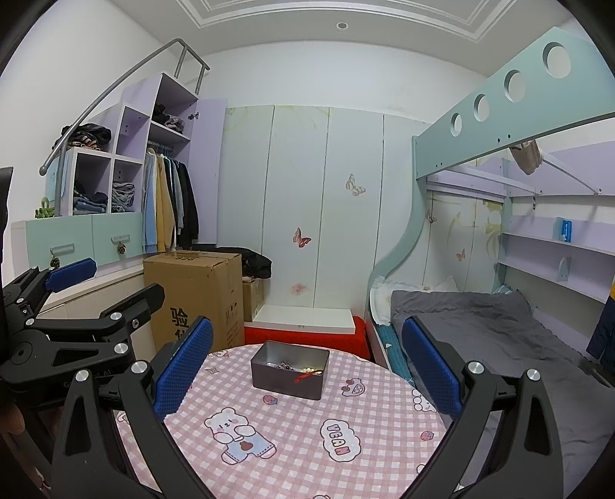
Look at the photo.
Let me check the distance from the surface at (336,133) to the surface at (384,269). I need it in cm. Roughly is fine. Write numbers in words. One hundred centimetres.
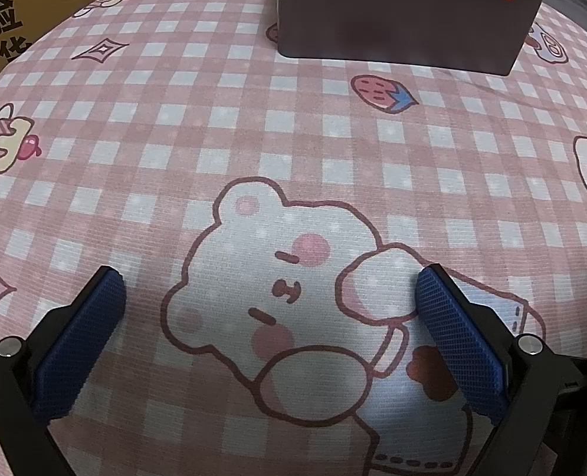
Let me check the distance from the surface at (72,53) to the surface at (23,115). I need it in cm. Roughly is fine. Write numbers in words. Five centimetres.
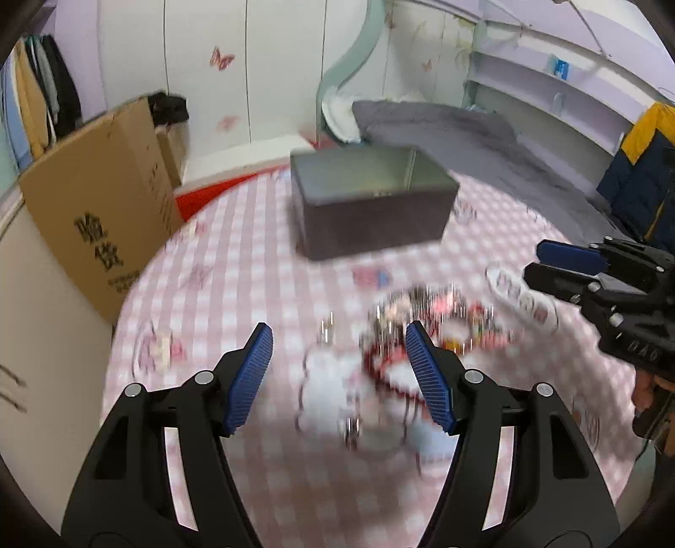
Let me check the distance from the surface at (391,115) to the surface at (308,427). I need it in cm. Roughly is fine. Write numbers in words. One hundred twenty-seven centimetres.
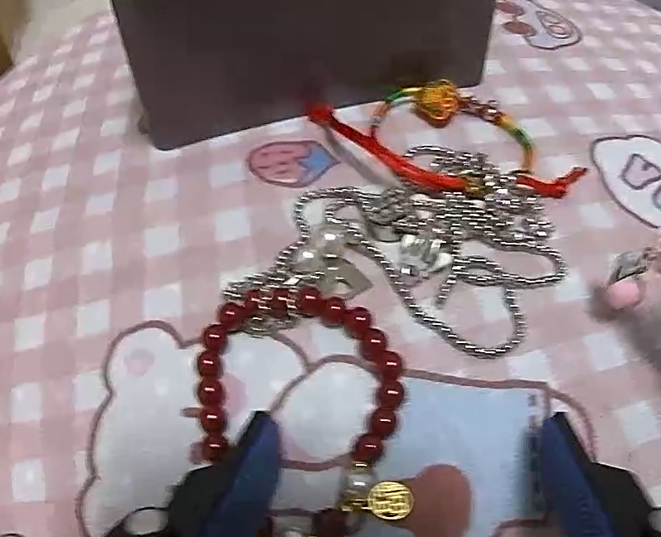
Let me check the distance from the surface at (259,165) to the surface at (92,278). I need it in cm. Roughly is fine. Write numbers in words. Seven centimetres.
